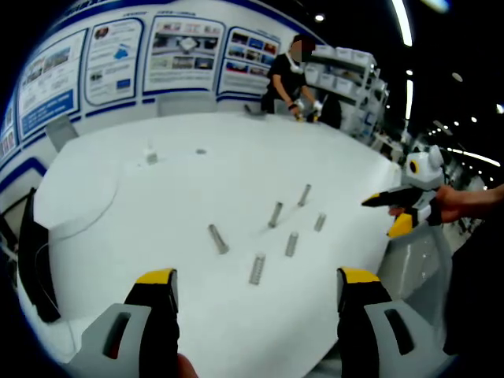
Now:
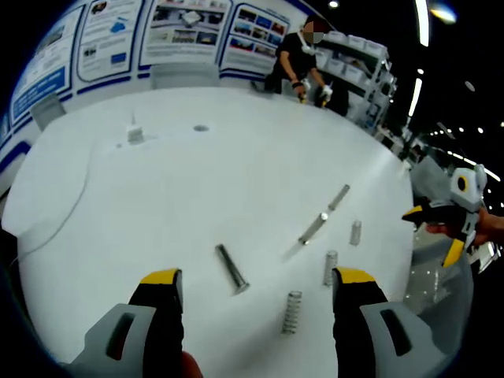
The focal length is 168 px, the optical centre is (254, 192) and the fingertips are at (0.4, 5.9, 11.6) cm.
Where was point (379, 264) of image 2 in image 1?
[344, 246]
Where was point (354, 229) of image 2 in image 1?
[319, 219]
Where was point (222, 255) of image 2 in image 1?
[213, 231]
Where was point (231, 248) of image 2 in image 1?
[220, 227]
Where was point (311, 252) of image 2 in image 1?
[277, 233]
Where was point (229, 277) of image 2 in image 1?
[216, 244]
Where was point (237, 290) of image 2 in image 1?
[221, 252]
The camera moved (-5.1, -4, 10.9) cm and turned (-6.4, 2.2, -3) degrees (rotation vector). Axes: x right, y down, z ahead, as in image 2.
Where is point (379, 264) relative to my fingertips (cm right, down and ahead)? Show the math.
Match in image 1: (344, 246)
Lens distortion: too large to triangulate
Depth by eye ≈ 22.4 cm
Right of the camera ≈ 23.0 cm
Down from the camera ≈ 13.3 cm
From the fingertips = (right, down, depth) - fingertips = (23.0, 13.3, 22.4) - (0.4, 5.9, 11.6) = (22.6, 7.4, 10.8) cm
Is that point where the fingertips would close? no
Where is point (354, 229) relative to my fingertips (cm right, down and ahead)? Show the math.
Match in image 1: (319, 219)
Lens distortion: too large to triangulate
Depth by eye ≈ 26.2 cm
Right of the camera ≈ 18.3 cm
Down from the camera ≈ 6.7 cm
From the fingertips = (right, down, depth) - fingertips = (18.3, 6.7, 26.2) - (0.4, 5.9, 11.6) = (17.9, 0.8, 14.6) cm
Is that point where the fingertips would close? no
